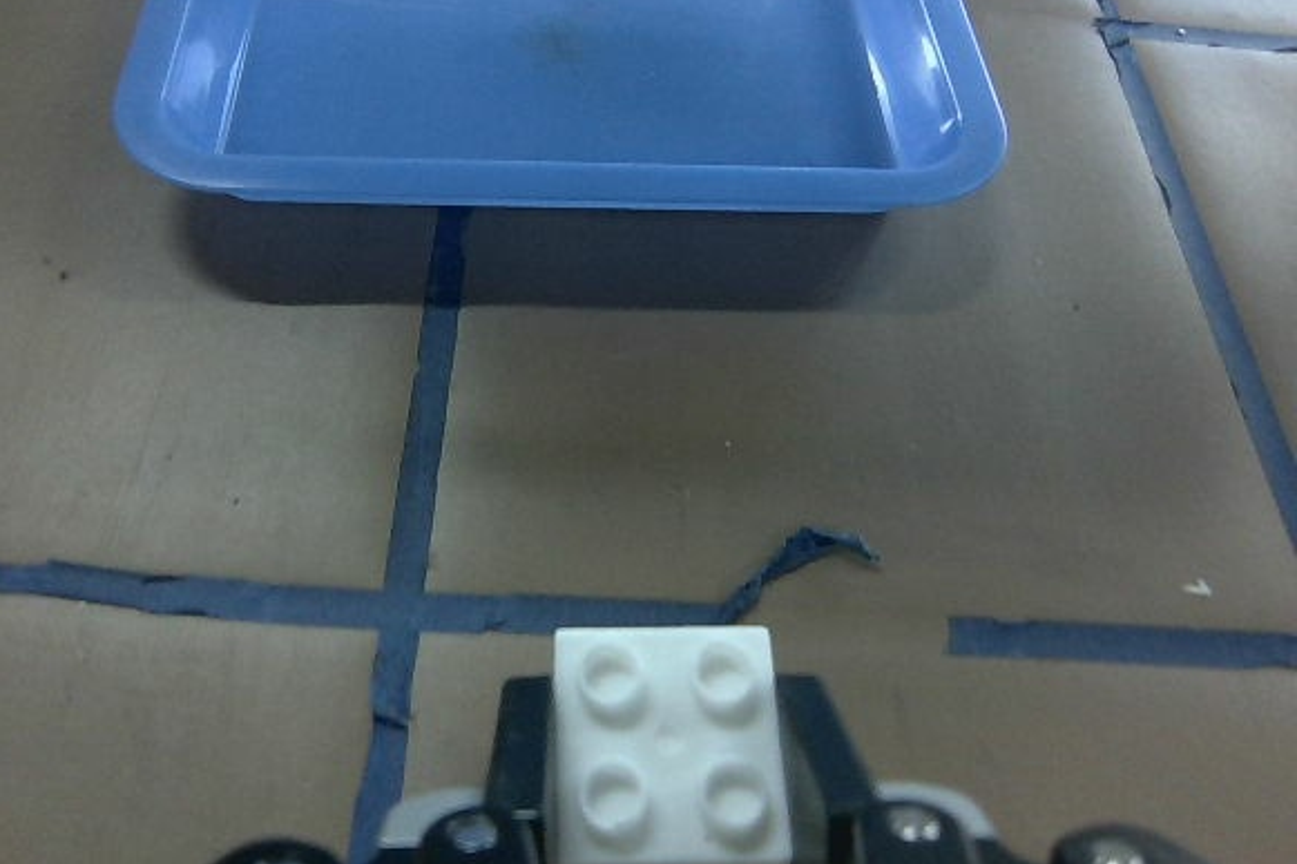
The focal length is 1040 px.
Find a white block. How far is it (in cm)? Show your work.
Position in the image: (668, 780)
Edges: (555, 757), (780, 752)
Apparent span = √((780 − 555)² + (757 − 752)²) = 225 px
True span ≈ 2.9 cm
Depth = focal length × true span ÷ apparent span = 1040 × 2.9 ÷ 225 = 13.4 cm
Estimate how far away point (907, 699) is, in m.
0.25
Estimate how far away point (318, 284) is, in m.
0.30
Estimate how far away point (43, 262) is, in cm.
30.3
